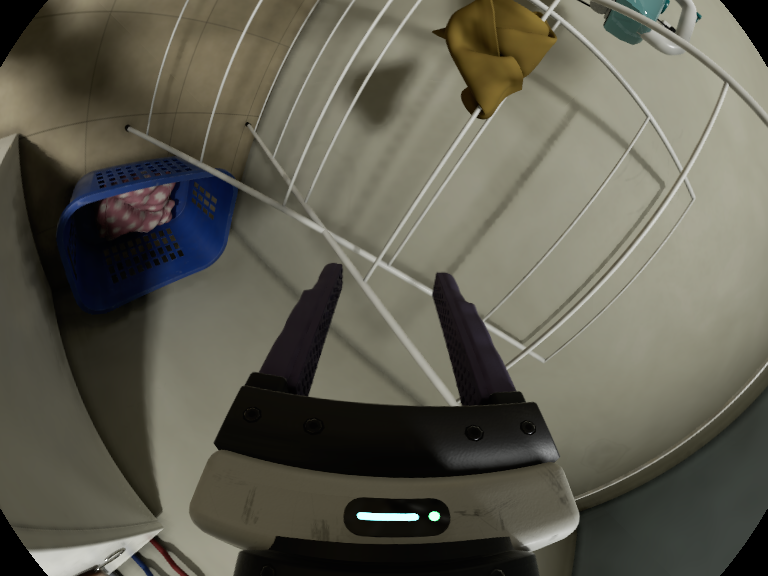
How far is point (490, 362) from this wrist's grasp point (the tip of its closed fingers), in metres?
0.092

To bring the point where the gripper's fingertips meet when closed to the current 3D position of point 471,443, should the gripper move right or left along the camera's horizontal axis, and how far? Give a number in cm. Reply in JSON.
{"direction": "right", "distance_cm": 1.7}

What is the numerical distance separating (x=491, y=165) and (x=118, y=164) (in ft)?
3.577

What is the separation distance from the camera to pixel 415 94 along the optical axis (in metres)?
0.592

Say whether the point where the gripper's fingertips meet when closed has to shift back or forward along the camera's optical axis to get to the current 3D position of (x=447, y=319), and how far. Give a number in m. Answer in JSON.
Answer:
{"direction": "back", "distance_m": 0.041}

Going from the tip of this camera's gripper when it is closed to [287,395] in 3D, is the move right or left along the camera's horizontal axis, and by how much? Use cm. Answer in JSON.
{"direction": "left", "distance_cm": 2.7}

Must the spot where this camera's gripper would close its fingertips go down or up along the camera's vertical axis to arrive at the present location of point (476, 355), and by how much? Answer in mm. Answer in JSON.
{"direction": "down", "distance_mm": 31}

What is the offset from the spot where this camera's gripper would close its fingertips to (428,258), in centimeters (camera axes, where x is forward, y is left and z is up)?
(59.2, -12.6, 8.0)

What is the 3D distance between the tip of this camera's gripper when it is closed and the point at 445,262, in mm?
602

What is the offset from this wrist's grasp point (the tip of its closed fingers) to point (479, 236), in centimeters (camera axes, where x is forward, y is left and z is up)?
(50.3, -25.1, 13.2)

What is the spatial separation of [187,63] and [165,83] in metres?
0.087

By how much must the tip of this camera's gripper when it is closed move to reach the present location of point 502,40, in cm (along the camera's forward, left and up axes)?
(2.8, -13.8, 28.8)

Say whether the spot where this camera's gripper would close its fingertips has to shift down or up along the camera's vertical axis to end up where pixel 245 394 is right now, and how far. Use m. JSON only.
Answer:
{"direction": "down", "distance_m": 0.032}

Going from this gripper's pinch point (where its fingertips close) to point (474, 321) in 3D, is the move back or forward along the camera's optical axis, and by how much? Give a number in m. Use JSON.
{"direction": "back", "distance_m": 0.053}

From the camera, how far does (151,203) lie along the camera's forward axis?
587mm

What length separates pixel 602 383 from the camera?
621 mm

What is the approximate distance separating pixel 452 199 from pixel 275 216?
687 millimetres

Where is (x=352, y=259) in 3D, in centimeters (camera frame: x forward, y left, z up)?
(88.1, 10.5, 9.5)

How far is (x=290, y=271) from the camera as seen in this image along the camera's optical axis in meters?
1.040

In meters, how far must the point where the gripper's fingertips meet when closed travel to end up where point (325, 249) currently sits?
0.789
